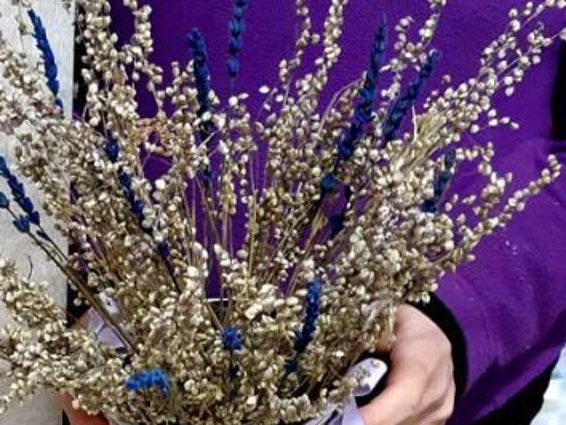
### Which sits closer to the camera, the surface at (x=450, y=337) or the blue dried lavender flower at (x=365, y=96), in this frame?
the blue dried lavender flower at (x=365, y=96)

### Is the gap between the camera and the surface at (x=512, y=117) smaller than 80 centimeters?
no

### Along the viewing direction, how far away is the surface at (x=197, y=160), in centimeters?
81.2 centimeters

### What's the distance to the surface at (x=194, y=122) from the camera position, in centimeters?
81.8 centimeters

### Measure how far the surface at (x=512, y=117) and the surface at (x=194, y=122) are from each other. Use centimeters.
27.6 centimeters

